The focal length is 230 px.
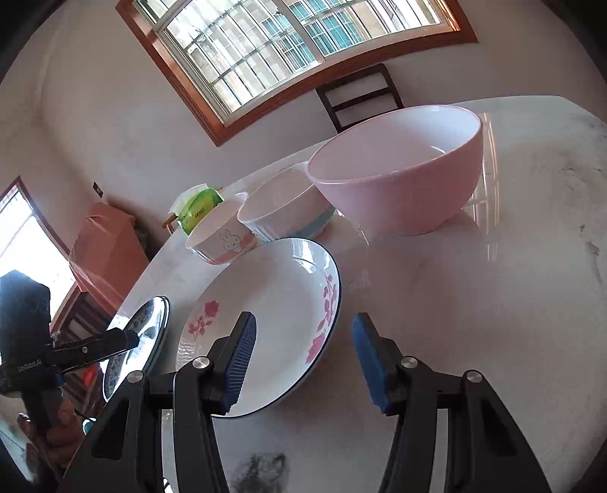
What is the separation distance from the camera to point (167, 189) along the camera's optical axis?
1607mm

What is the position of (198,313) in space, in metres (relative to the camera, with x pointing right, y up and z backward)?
(-0.108, -0.058, -0.222)

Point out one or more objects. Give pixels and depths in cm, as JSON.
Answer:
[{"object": "counter", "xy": [493, 303], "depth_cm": 10.7}, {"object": "flowered plate", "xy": [262, 322], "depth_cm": 20.4}]

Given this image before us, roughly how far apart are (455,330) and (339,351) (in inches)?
3.07

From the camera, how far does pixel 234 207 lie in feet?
1.12

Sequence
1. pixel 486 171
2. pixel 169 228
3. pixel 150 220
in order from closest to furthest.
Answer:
1. pixel 486 171
2. pixel 169 228
3. pixel 150 220

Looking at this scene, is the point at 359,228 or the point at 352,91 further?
the point at 352,91

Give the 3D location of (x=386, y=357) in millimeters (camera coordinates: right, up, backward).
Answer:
(30, -36, -74)

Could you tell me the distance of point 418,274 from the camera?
15.6cm

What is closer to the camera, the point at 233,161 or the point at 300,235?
the point at 300,235

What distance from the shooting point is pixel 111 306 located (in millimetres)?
1802

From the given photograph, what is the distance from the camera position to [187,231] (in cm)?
54.9

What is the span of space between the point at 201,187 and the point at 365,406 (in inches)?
23.97

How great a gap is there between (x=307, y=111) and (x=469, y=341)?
3.775 feet

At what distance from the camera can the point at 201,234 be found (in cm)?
33.4

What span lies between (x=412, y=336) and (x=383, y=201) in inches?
3.32

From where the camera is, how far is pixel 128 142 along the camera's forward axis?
1.32 m

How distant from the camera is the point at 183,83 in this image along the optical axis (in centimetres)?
94.9
